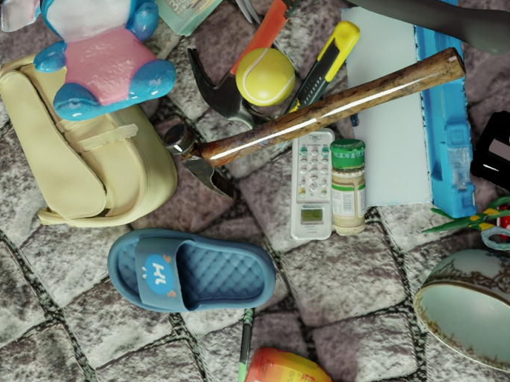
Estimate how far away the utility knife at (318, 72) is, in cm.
79.0
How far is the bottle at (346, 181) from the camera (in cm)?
78.8
